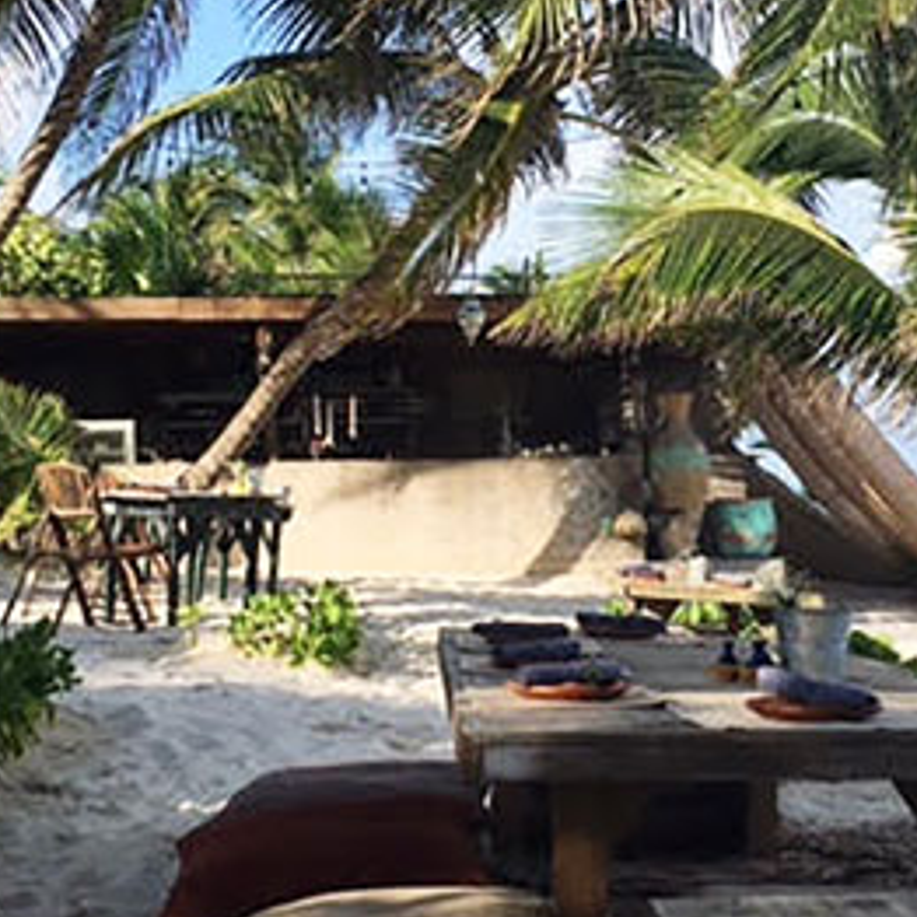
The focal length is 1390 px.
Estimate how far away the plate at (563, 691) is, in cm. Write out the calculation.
Edges: (513, 691), (628, 691)
Physical span ≈ 24.0 cm
Span in pixels = 628 − 513 = 115 px
Depth = focal length × physical span / span in pixels = 1390 × 24.0 / 115 = 290.1 cm
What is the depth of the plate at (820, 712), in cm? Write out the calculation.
Edges: (745, 705), (880, 713)
Physical span ≈ 25.9 cm
Span in pixels = √((880 − 745)² + (713 − 705)²) = 135 px
Depth = focal length × physical span / span in pixels = 1390 × 25.9 / 135 = 266.7 cm
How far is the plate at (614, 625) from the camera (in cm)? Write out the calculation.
Edges: (576, 624), (665, 627)
Physical span ≈ 28.1 cm
Span in pixels = √((665 − 576)² + (627 − 624)²) = 89 px
Depth = focal length × physical span / span in pixels = 1390 × 28.1 / 89 = 438.9 cm
